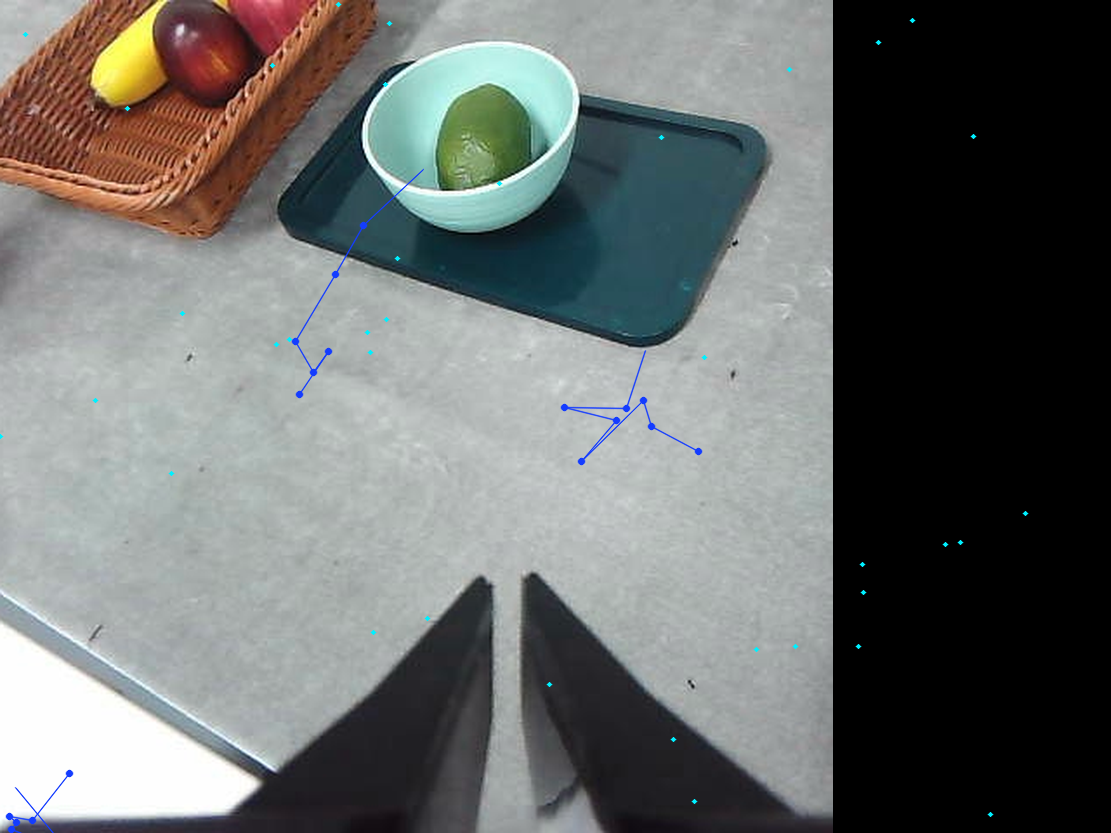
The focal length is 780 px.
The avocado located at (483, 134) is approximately 2.0 inches in width.
